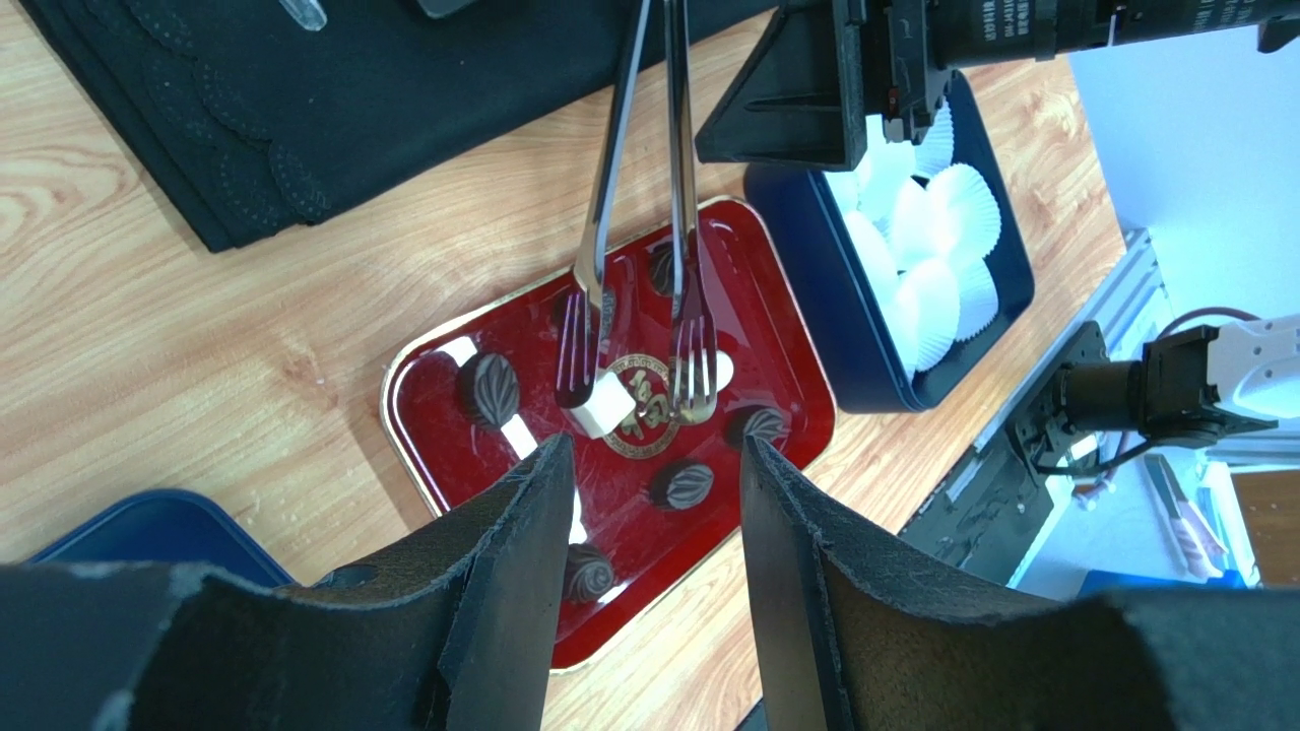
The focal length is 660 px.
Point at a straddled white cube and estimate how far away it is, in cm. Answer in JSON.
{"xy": [600, 408], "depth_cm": 32.5}
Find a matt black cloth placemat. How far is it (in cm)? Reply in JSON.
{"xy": [382, 76], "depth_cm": 27.9}
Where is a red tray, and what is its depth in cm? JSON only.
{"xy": [771, 374], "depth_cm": 40.8}
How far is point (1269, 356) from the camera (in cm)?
44.5
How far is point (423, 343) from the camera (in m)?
0.28
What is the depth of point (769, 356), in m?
0.41
